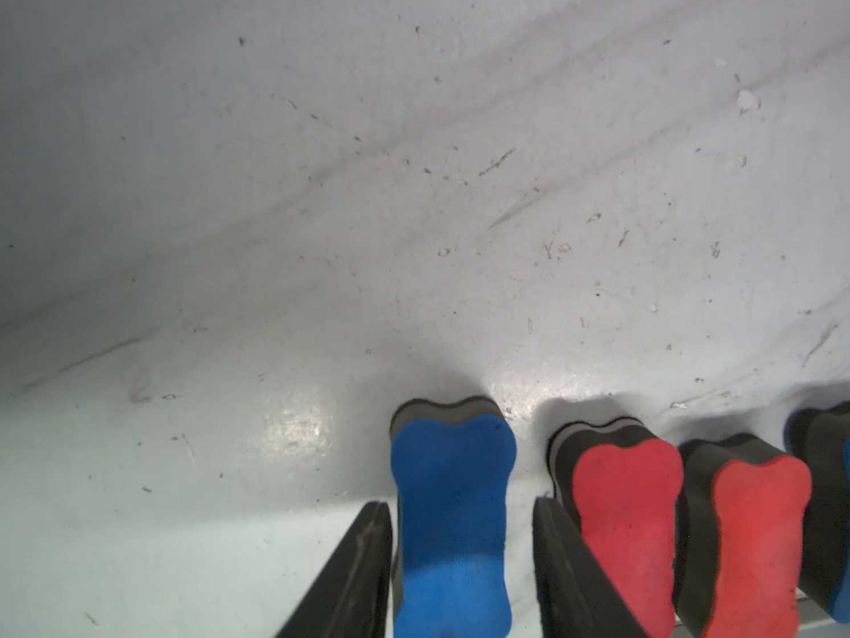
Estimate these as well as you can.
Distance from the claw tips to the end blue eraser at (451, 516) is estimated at 0.6 centimetres.
